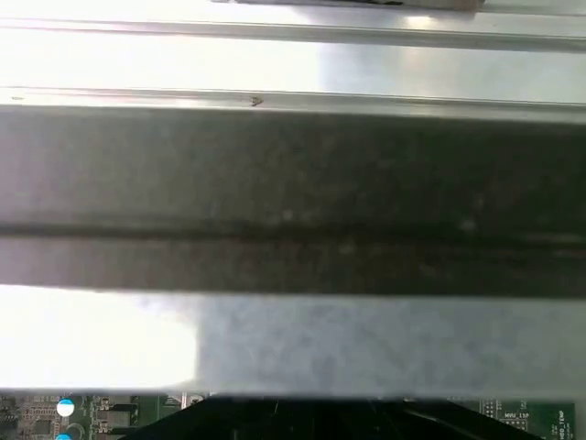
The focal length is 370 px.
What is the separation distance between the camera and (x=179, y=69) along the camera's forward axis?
0.205m

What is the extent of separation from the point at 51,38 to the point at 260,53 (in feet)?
0.388

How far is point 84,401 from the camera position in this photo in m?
0.166

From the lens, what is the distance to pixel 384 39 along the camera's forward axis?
0.684 ft

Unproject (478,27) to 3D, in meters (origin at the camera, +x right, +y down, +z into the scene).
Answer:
(0.110, -0.115, 0.210)

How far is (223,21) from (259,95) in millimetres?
47

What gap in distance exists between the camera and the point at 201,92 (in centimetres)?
20.6

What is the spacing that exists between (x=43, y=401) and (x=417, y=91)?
0.814 ft

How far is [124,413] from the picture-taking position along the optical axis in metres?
0.161

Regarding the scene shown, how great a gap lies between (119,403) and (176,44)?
18.9 cm

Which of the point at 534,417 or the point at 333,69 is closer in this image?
the point at 534,417

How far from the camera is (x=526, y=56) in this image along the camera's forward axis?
210 mm

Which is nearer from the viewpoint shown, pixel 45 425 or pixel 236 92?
pixel 45 425

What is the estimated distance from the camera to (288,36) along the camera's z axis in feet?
0.681

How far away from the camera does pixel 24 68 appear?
202 millimetres

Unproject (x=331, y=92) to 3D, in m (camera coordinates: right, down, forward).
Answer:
(0.023, -0.075, 0.207)

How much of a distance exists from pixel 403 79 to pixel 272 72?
0.247 feet

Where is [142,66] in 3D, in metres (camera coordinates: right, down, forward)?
(-0.084, -0.089, 0.205)

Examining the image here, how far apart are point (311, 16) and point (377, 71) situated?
4.9 cm

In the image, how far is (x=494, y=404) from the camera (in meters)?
0.170
